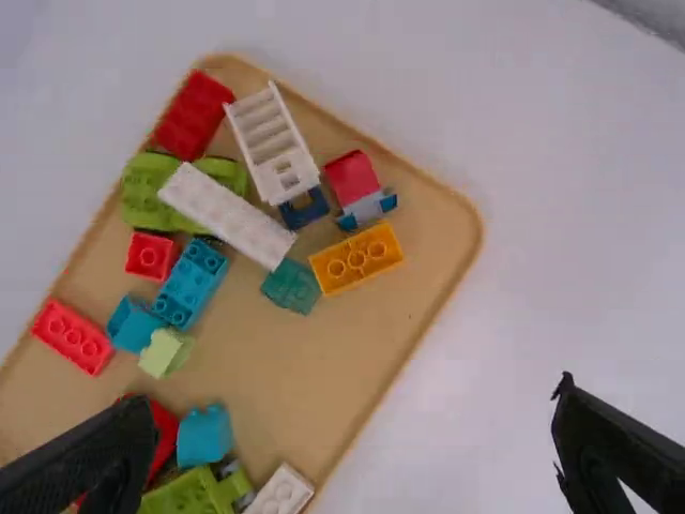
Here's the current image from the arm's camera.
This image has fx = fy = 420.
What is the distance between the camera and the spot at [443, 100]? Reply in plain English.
Measured from the camera, the spot at [443, 100] is 32.4 cm away.

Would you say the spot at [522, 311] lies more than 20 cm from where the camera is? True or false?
true

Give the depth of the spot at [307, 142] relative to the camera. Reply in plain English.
The spot at [307, 142] has a depth from the camera of 32.5 cm.

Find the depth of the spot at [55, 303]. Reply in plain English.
The camera's distance to the spot at [55, 303] comes out to 32.7 cm.

